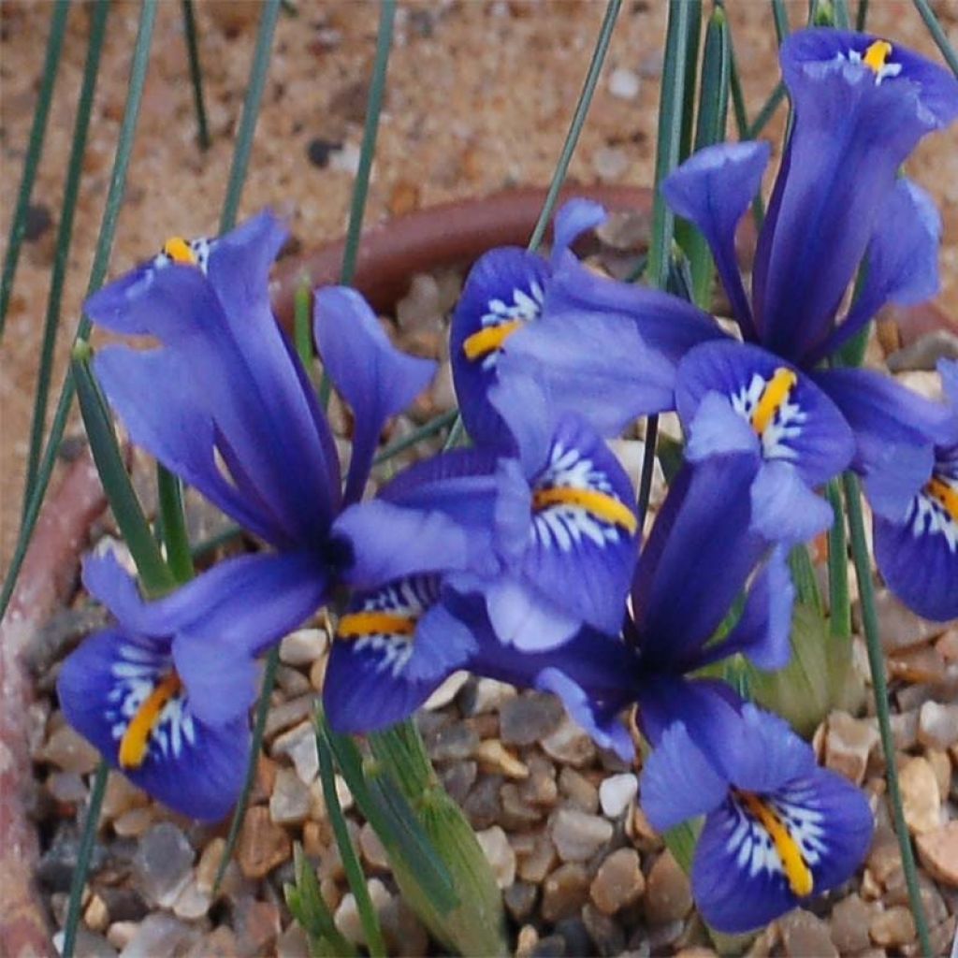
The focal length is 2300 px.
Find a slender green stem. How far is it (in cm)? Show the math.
Position in the image: (251, 764)
Edges: (214, 894), (278, 645)
Apparent size = √((278 - 214)² + (894 - 645)²) = 257 px
Real size ≈ 3.4 cm
Depth = focal length × real size / apparent size = 2300 × 3.4 / 257 = 30.4 cm
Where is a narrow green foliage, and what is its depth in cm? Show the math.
Position in the image: (710, 137)
Edges: (699, 304), (718, 7)
Apparent size = √((718 - 699)² + (304 - 7)²) = 298 px
Real size ≈ 3.6 cm
Depth = focal length × real size / apparent size = 2300 × 3.6 / 298 = 27.8 cm
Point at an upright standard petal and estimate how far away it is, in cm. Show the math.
Position in the image: (230, 381)
Edges: (172, 263), (308, 542)
Apparent size = √((308 - 172)² + (542 - 263)²) = 310 px
Real size ≈ 3.5 cm
Depth = focal length × real size / apparent size = 2300 × 3.5 / 310 = 26.0 cm
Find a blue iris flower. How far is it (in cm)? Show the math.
Position in the image: (251, 477)
Edges: (184, 807), (284, 233)
Apparent size = √((284 - 184)² + (807 - 233)²) = 583 px
Real size ≈ 6.4 cm
Depth = focal length × real size / apparent size = 2300 × 6.4 / 583 = 25.2 cm
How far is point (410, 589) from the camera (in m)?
0.249
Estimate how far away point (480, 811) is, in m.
0.333
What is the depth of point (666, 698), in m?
0.262
